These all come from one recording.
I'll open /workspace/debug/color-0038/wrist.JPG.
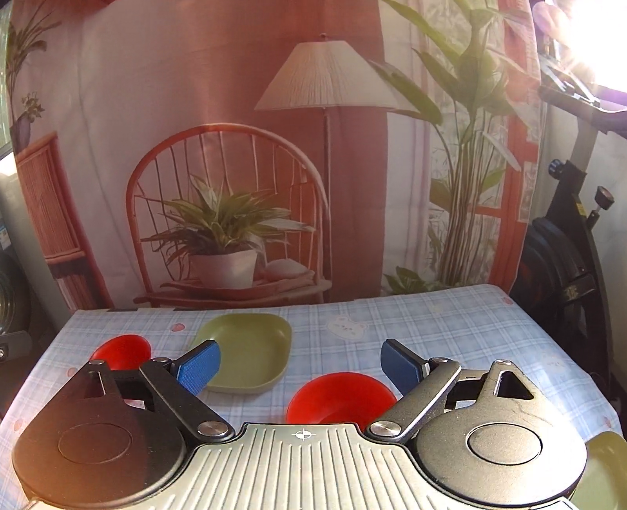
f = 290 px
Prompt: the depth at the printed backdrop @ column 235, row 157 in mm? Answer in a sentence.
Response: Its depth is about 487 millimeters.

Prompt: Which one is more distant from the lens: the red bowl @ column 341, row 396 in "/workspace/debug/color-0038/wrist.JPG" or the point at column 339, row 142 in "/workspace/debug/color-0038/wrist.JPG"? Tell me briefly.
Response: The point at column 339, row 142 in "/workspace/debug/color-0038/wrist.JPG", I'd say.

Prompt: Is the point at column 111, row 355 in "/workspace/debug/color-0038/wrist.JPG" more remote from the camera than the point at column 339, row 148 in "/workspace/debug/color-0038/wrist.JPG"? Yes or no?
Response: No

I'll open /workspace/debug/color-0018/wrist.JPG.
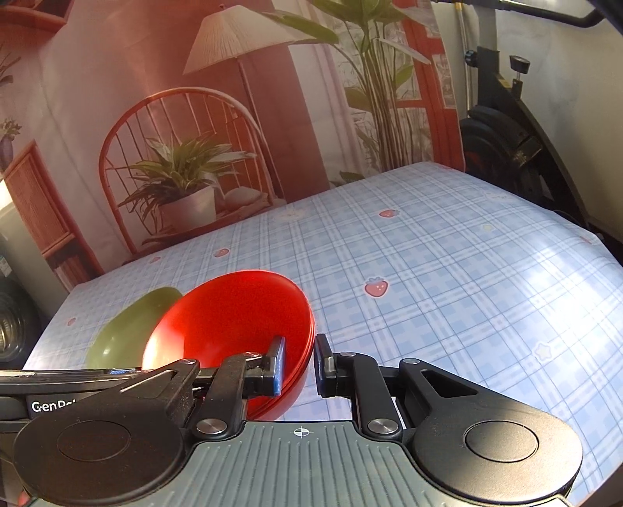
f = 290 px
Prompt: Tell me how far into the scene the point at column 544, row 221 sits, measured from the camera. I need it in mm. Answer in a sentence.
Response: It's about 292 millimeters away.

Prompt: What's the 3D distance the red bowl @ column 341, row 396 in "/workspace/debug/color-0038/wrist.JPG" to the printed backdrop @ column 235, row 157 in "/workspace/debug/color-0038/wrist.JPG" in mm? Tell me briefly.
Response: Roughly 423 millimeters in a straight line.

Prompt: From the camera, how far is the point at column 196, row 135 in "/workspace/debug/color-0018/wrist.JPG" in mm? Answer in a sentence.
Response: It's 571 millimeters away.

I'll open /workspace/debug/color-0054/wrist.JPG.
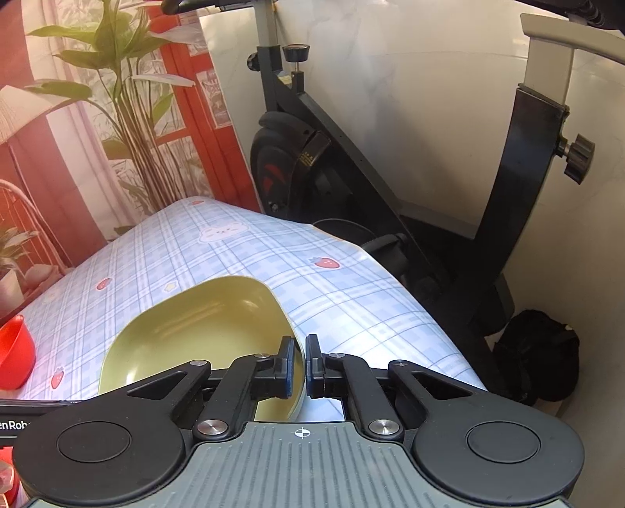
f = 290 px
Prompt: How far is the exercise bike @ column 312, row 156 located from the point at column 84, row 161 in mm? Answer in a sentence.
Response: I'd say 514 millimeters.

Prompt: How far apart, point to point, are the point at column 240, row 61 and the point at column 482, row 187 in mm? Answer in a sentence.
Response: It comes to 711 millimeters.

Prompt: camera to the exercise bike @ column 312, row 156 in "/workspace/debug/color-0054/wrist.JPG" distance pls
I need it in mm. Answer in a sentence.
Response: The depth is 595 millimeters.

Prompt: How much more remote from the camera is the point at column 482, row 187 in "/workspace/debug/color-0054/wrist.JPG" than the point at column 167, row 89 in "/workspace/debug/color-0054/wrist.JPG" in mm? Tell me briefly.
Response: 84 millimeters.

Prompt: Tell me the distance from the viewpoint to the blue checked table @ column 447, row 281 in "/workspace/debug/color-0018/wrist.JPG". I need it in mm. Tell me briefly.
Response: Approximately 273 millimeters.

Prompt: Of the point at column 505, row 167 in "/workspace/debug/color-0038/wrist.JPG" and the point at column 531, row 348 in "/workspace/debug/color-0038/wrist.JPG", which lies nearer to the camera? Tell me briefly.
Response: Should be the point at column 531, row 348 in "/workspace/debug/color-0038/wrist.JPG".

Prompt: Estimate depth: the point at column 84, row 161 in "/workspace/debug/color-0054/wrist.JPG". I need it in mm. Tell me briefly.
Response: Somewhere near 478 millimeters.

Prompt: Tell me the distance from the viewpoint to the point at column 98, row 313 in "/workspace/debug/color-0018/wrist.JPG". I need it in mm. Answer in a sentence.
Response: The point at column 98, row 313 in "/workspace/debug/color-0018/wrist.JPG" sits about 453 millimeters away.

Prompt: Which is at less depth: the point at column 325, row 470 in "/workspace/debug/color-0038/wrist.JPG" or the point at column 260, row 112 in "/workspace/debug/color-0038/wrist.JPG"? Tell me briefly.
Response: Looks like the point at column 325, row 470 in "/workspace/debug/color-0038/wrist.JPG".

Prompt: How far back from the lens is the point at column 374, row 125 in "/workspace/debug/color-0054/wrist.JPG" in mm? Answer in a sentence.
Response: It's about 778 millimeters away.

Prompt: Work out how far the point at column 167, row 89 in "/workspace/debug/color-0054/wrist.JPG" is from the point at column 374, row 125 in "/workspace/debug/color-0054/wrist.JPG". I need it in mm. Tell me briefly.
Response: 586 millimeters or so.

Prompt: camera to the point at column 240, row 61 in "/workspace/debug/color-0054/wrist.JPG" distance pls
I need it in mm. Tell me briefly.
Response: Maybe 630 millimeters.

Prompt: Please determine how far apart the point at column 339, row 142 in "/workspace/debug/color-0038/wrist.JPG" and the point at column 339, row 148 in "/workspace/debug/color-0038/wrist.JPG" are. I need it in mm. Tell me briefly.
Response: Straight line: 10 millimeters.

